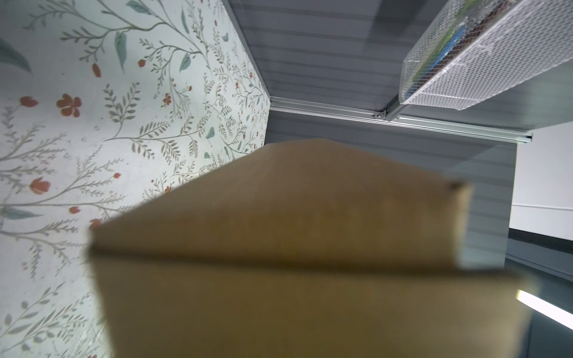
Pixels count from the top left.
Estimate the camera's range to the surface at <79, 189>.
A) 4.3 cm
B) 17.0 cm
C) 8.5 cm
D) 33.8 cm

B)

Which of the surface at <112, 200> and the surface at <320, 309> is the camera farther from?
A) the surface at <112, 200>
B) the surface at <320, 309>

A)

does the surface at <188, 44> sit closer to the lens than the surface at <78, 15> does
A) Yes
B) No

B)

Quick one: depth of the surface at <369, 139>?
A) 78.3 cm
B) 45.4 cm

A)

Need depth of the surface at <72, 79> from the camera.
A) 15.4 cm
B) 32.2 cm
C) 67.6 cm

A)

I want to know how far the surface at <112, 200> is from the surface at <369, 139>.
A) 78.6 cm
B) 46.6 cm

A)

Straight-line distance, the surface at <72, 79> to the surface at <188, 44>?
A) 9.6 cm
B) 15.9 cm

B)

